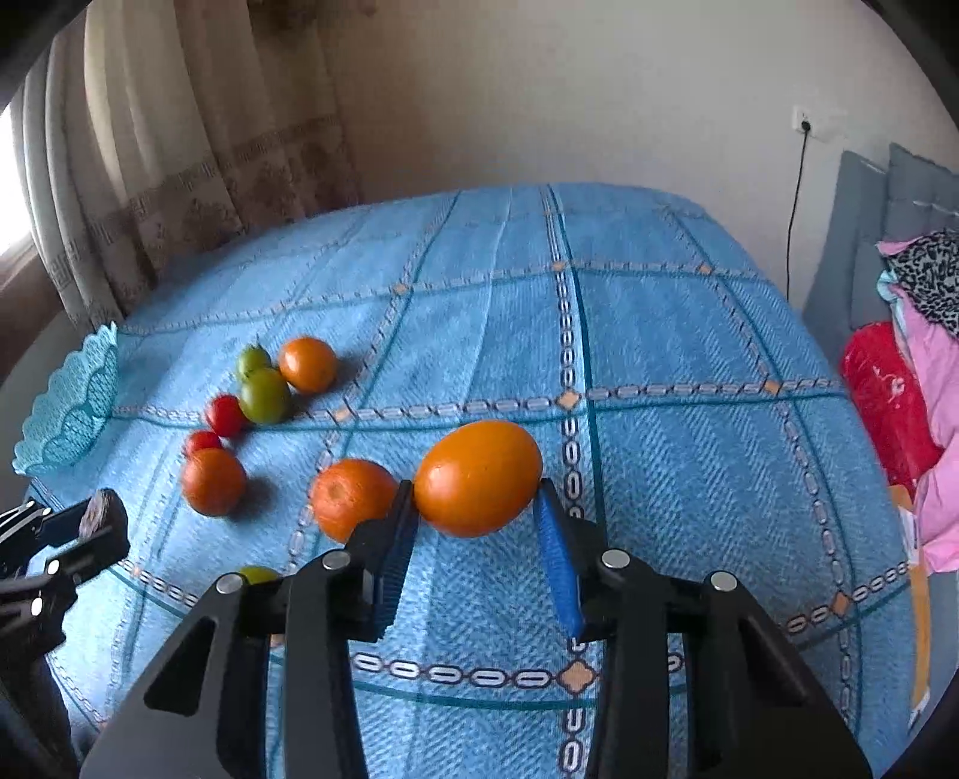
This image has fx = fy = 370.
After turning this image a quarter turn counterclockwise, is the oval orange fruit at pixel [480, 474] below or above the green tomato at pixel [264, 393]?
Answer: Above
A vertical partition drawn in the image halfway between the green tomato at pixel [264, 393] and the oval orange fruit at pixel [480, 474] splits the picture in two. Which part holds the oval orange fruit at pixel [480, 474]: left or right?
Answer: Right
